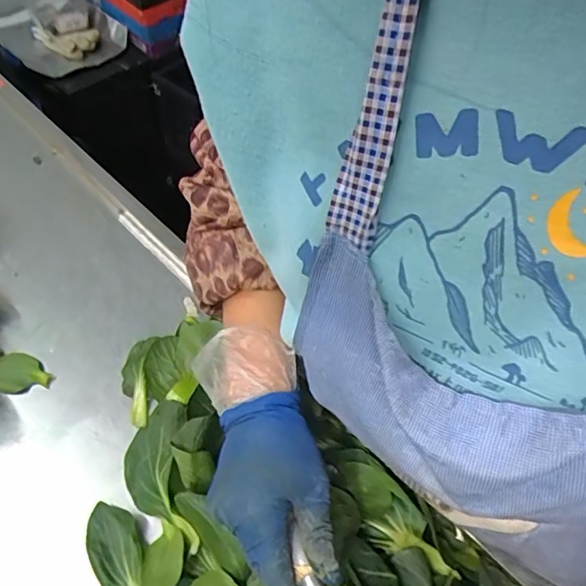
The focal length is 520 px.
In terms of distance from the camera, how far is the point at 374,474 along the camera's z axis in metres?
0.40

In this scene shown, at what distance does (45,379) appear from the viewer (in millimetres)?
502

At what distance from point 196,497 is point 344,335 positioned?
18.9 cm

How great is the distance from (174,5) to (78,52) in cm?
23.6

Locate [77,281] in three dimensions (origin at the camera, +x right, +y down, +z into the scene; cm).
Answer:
(-23.5, -1.3, 57.0)

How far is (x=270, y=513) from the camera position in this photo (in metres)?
0.30

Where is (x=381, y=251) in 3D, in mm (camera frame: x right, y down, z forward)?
(41, -19, 245)

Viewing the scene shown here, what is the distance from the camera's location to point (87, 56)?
3.795 feet

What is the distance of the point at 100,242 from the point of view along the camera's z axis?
0.63 metres

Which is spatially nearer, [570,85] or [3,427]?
[570,85]

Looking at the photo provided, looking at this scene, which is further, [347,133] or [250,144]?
[250,144]

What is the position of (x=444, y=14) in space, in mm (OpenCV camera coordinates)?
(54, -100, 189)

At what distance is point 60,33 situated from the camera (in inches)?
45.30

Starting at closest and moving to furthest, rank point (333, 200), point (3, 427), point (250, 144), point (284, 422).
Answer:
1. point (333, 200)
2. point (250, 144)
3. point (284, 422)
4. point (3, 427)

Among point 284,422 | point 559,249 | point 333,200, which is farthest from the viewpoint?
point 284,422

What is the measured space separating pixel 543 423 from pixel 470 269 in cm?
7.0

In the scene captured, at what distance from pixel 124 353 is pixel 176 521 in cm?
17.6

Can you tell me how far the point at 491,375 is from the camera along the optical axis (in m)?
0.23

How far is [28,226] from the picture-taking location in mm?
638

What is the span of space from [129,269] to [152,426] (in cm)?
18.8

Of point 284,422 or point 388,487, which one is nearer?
point 284,422

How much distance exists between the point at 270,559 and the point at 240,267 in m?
0.20

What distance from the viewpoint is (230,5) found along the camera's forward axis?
0.25 metres
